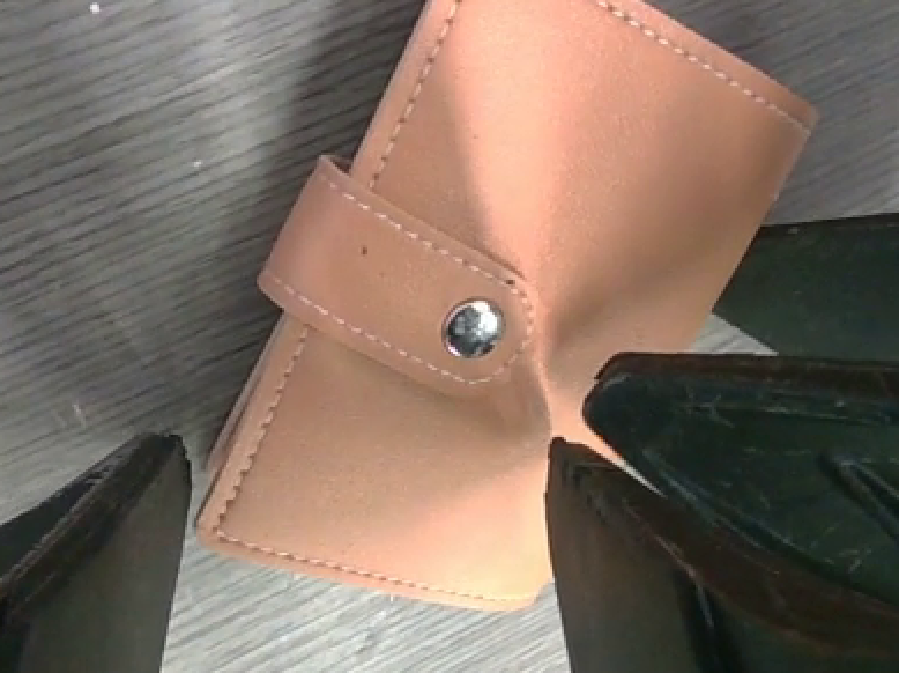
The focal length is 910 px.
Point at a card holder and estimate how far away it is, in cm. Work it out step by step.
Position in the image: (553, 197)
Edges: (313, 575), (650, 8)
Size in the image = sqrt((650 - 313)**2 + (575 - 8)**2) = 660 px
Real size ~ 10.3 cm
Distance = focal length * real size / size in the image = 910 * 10.3 / 660 = 14.2 cm
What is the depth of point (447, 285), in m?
0.13
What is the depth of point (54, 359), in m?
0.14
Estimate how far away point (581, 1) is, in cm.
12.6
